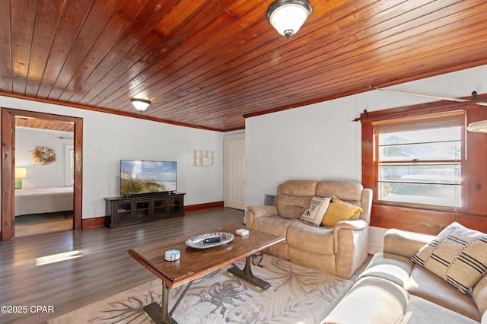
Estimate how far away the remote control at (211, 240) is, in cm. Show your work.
Opposite edges: (203, 240), (221, 239)
Real size across the line of sight ≈ 17.3 cm
Size in the image = √((221 − 203)² + (240 − 239)²) = 18 px
Focal length ≈ 230 px
Depth = focal length × real size ÷ size in the image = 230 × 17.3 ÷ 18 = 221.1 cm
